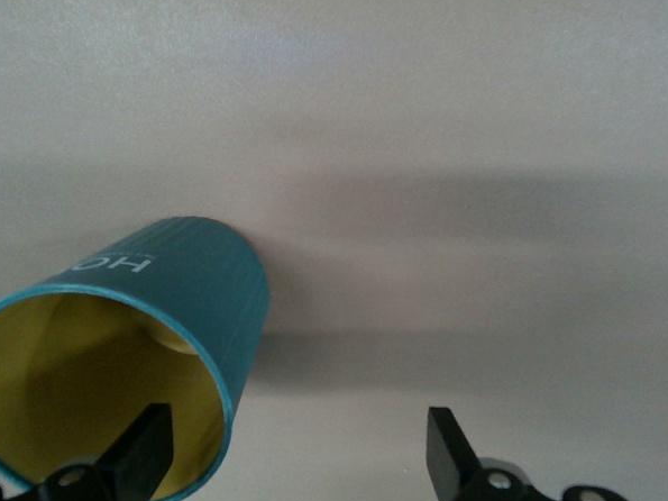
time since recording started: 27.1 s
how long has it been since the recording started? it's been 27.1 s since the recording started.
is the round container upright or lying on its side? it looks like it's lying on its side, with its open end facing the camera.
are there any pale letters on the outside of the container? yes, there are
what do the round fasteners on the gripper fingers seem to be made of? metal, by the look of it
camera-to-spot at pixel (328,84) minus camera-to-spot at pixel (499,492)? 9.1 cm behind.
Do you think the cup @ (183,311) or the spot at pixel (396,269) is closer to the camera? I'd say the cup @ (183,311).
